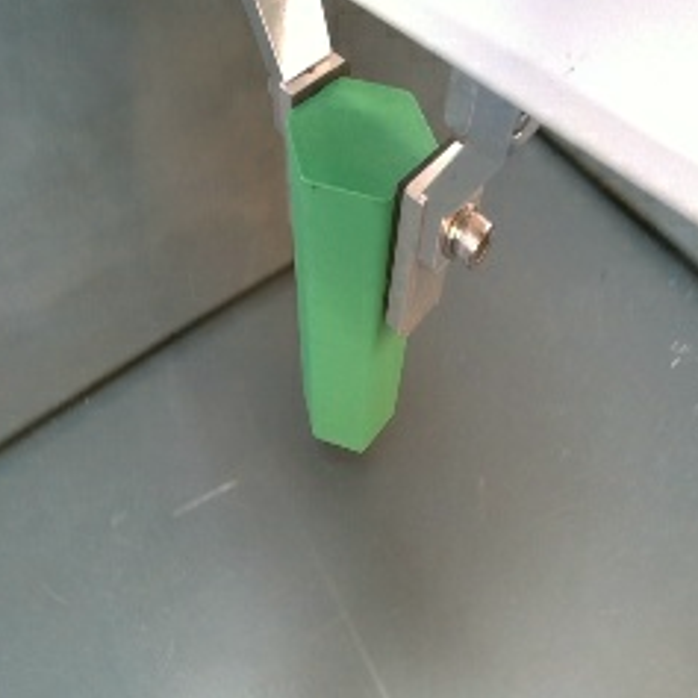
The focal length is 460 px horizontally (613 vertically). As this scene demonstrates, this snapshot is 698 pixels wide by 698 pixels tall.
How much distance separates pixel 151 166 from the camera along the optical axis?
0.727 ft

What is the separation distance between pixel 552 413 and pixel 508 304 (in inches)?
2.12

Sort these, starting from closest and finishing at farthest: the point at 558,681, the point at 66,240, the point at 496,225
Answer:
1. the point at 558,681
2. the point at 66,240
3. the point at 496,225

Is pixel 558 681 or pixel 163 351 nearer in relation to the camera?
pixel 558 681

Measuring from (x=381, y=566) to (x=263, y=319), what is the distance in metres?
0.12

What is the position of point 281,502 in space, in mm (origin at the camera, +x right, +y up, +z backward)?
(-30, -51, -206)

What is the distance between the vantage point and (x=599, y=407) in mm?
235

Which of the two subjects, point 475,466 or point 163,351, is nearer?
point 475,466

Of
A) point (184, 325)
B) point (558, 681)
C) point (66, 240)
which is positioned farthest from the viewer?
point (184, 325)

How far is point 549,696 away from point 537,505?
2.28 inches

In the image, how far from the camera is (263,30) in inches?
4.88

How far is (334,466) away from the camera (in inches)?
8.44

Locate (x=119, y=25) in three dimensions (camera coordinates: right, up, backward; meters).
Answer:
(-0.107, 0.114, -0.209)

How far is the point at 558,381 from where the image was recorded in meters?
0.24

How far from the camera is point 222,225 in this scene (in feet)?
0.79

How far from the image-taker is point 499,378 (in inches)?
9.47

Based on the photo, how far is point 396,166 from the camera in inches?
4.88

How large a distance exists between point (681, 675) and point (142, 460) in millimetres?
233

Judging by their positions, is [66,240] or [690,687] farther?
[66,240]

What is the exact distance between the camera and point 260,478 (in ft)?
0.69

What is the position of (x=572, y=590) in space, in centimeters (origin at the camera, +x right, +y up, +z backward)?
(9.3, -7.5, -19.5)

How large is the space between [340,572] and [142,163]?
0.561 feet

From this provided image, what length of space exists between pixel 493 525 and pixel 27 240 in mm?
230
